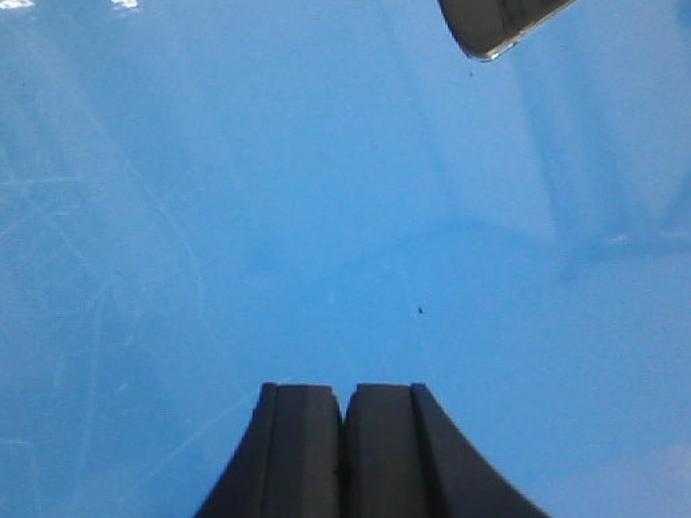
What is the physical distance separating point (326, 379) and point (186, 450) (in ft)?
0.175

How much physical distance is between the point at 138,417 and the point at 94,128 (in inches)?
3.65

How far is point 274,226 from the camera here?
0.682 feet

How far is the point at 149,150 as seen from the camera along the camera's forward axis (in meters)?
0.205

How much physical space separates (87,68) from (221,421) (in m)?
0.119

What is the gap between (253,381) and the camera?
217 millimetres

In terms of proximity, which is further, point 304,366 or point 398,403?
point 304,366

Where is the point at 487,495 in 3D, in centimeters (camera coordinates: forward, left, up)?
(7.8, -1.7, -2.8)

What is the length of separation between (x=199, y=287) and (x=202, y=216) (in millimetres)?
23

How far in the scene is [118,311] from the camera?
0.678 feet

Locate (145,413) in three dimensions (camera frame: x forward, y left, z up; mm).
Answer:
(215, 65, -50)

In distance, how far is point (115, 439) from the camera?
8.45 inches

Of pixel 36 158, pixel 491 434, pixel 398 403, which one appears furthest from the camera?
pixel 491 434

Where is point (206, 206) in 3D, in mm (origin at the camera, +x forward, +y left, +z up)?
(207, 44, 17)

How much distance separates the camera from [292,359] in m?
0.214

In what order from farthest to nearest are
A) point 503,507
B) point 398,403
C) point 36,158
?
point 36,158
point 398,403
point 503,507

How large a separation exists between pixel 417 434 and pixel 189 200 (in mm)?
133

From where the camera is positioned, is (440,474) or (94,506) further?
(94,506)

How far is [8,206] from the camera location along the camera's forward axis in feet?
0.642

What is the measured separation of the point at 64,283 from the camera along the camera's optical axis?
0.664ft

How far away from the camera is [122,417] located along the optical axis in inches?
8.41

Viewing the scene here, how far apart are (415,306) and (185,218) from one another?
7.8 centimetres

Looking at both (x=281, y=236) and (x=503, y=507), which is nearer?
(x=503, y=507)
